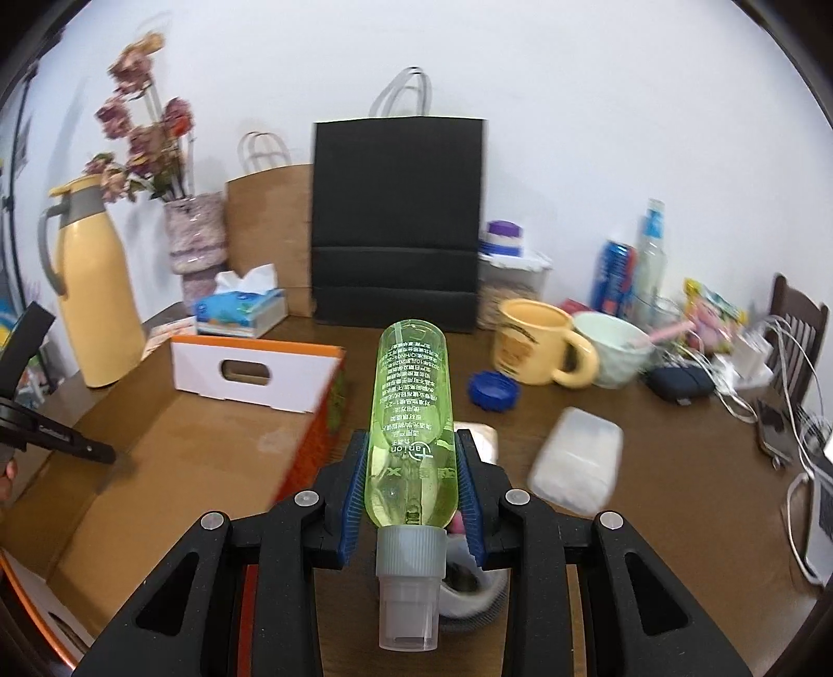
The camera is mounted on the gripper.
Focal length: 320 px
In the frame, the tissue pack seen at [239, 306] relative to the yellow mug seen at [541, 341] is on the left.
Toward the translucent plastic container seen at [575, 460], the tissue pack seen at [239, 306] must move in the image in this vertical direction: down.
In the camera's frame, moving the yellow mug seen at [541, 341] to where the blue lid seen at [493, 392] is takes 0.061 m left, 0.053 m down and 0.018 m back.
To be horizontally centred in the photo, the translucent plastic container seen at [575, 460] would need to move left.
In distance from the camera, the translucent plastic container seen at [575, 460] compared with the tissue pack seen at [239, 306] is closer.
